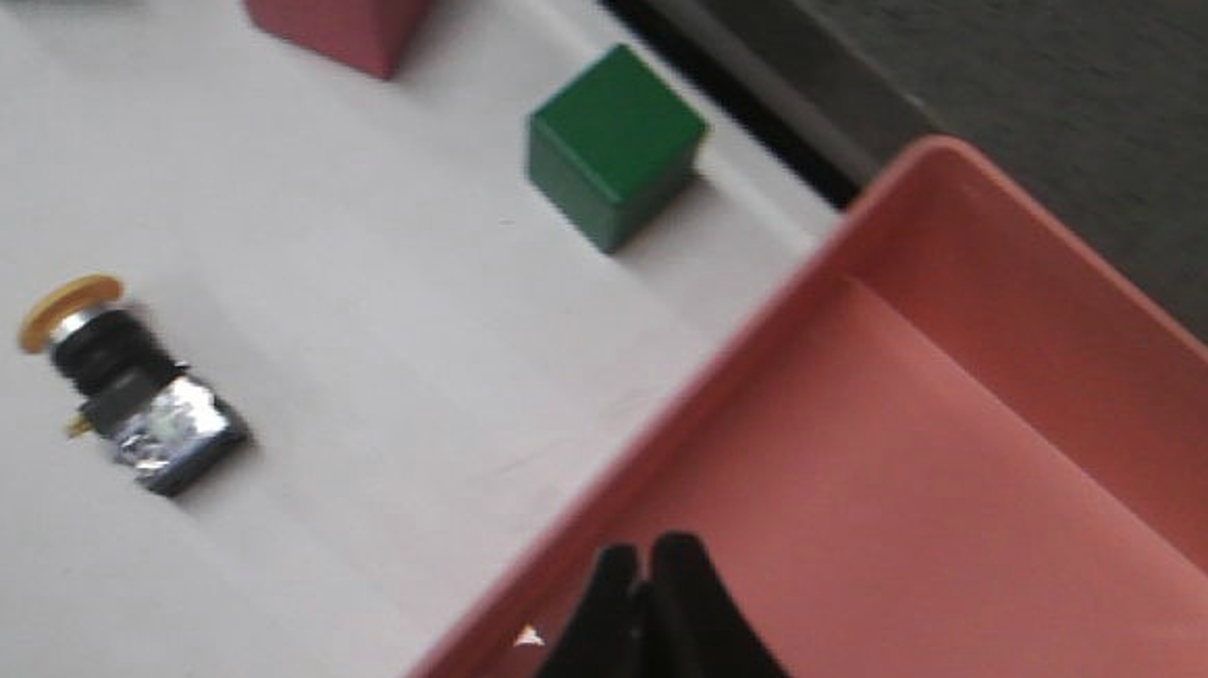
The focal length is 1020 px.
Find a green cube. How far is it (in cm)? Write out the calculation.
Position in the image: (614, 144)
Edge pixels: (554, 203), (669, 88)
Apparent size = sqrt((669 - 554)^2 + (203 - 88)^2) = 163 px
True size ≈ 6.4 cm
Depth = focal length * true size / apparent size = 1020 * 6.4 / 163 = 40.0 cm
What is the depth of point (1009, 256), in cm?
33.9
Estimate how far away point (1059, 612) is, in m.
0.392
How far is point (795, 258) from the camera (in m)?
0.420
